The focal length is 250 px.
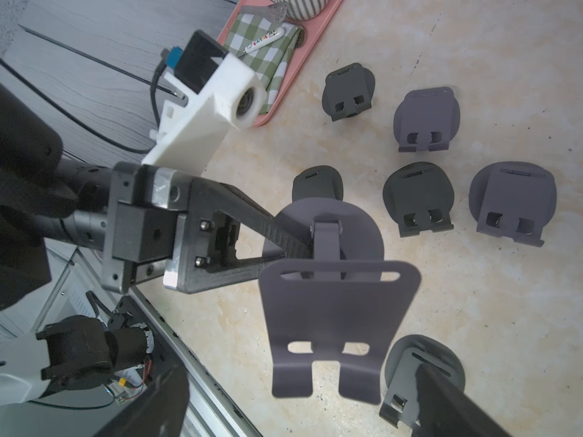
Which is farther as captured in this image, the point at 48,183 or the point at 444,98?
the point at 444,98

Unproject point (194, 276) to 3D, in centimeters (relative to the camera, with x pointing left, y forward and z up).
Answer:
(5.8, 14.7, -3.2)

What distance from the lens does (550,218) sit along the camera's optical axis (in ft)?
0.84

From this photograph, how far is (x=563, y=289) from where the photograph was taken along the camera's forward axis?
238mm

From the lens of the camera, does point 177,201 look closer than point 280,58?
Yes

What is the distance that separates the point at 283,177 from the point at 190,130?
0.26 metres

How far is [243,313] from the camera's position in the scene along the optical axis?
1.272 ft

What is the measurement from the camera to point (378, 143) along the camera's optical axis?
13.99 inches

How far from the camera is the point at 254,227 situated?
0.15 metres

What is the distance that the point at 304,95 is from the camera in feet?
1.40

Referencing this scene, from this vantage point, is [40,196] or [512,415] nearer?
[40,196]

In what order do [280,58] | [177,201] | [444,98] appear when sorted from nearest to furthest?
[177,201]
[444,98]
[280,58]

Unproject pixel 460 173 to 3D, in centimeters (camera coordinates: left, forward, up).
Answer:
(-21.4, 30.3, 5.3)

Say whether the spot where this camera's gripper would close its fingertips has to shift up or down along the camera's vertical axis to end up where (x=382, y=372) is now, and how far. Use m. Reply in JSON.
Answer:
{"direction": "down", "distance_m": 0.124}

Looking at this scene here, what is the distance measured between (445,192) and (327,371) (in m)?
0.26

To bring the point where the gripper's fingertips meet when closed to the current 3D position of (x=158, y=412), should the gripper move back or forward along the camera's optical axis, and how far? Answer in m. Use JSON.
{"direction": "back", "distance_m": 0.019}

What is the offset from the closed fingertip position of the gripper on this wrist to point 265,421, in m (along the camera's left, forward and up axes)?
(0.042, 0.246, -0.215)

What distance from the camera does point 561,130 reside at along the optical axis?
27.0 cm

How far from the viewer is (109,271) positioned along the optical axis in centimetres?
13.6

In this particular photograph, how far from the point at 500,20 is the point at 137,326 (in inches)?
27.57

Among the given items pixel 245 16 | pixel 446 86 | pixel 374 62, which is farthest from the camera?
pixel 245 16

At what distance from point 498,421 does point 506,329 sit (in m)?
0.09

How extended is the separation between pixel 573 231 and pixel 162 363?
587 mm

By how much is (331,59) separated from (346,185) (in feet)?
0.69

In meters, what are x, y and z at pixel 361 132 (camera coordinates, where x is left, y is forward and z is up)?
(-0.106, 0.369, 0.119)

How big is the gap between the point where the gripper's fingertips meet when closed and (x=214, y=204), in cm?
9.6

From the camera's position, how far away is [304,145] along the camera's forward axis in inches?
15.97
